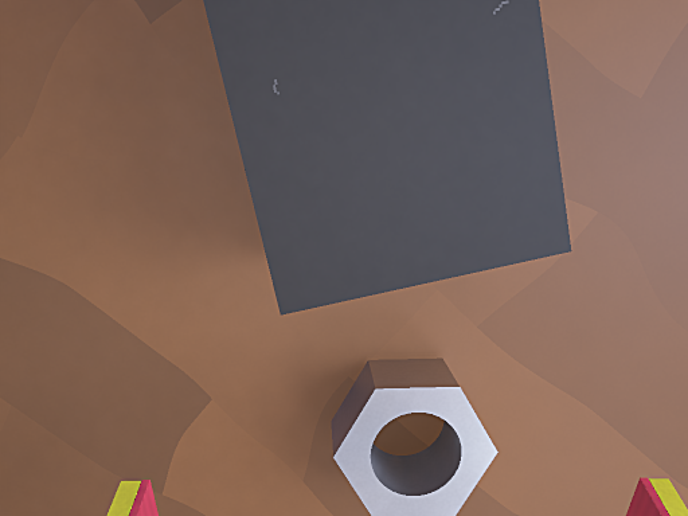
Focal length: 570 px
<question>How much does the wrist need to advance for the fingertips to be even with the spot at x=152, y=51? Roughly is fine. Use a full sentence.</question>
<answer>Depth-wise, along the approach, the spot at x=152, y=51 lies in front of the fingers by 59 millimetres.</answer>
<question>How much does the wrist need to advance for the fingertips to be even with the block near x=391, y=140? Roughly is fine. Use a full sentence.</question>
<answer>Depth-wise, along the approach, the block near x=391, y=140 lies in front of the fingers by 12 millimetres.</answer>
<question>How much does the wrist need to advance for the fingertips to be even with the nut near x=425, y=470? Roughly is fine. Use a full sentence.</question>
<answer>Depth-wise, along the approach, the nut near x=425, y=470 lies in front of the fingers by 25 millimetres.</answer>
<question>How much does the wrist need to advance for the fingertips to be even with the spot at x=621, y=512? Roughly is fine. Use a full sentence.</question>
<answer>Depth-wise, along the approach, the spot at x=621, y=512 lies in front of the fingers by 30 millimetres.</answer>
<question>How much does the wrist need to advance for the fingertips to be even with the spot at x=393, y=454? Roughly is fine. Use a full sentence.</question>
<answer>Depth-wise, along the approach, the spot at x=393, y=454 lies in front of the fingers by 32 millimetres.</answer>
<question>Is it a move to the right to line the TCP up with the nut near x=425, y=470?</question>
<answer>Yes</answer>
